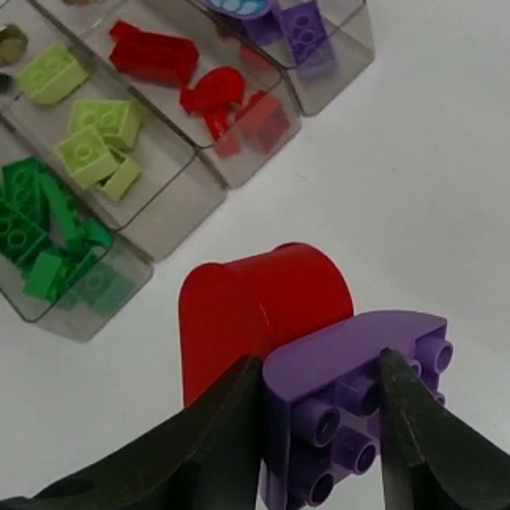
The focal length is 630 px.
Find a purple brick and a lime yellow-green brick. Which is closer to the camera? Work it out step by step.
Purple brick: pixel (321, 379), depth ~ 13.6 cm
Lime yellow-green brick: pixel (54, 75), depth ~ 50.5 cm
Comparison: 13.6 < 50.5
Closer: purple brick
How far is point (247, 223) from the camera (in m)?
0.456
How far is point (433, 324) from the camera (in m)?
0.173
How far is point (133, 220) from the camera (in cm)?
40.1
